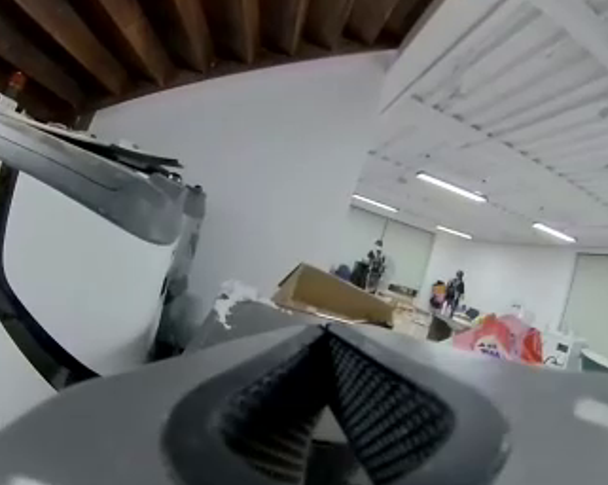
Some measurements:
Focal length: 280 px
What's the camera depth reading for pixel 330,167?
Roughly 1.73 metres.
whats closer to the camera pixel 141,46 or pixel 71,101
The closer one is pixel 141,46.
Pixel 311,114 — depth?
Depth: 1.66 metres.
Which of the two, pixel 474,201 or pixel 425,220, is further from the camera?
My answer is pixel 425,220.
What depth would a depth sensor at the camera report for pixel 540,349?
Maybe 0.45 metres.
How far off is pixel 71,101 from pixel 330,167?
Around 1.66 metres, point to point.
